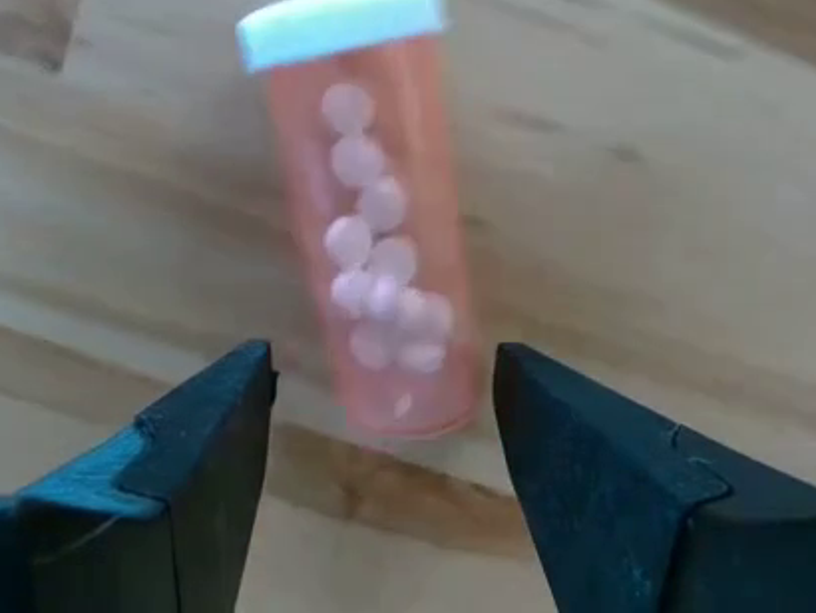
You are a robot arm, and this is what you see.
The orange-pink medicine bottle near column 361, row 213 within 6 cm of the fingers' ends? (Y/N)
Y
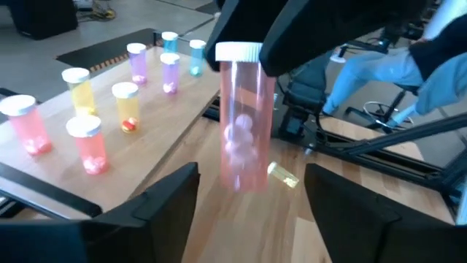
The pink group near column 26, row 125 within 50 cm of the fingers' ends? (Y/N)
Y
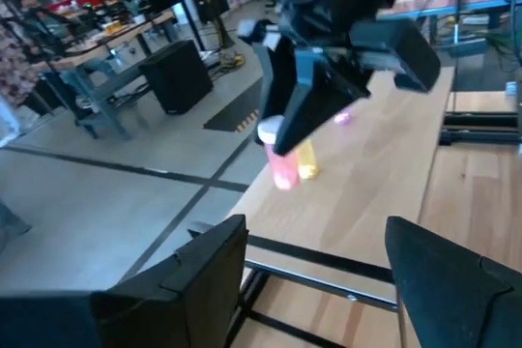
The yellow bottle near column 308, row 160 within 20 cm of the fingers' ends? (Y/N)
N
